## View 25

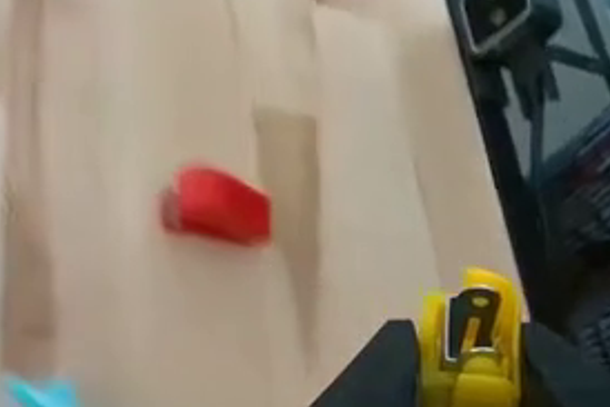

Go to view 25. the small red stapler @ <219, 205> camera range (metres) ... 0.257
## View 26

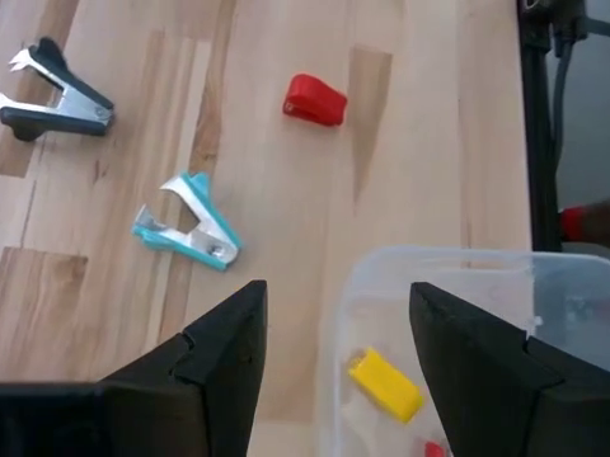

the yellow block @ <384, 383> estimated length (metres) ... 0.040
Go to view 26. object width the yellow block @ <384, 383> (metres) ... 0.022
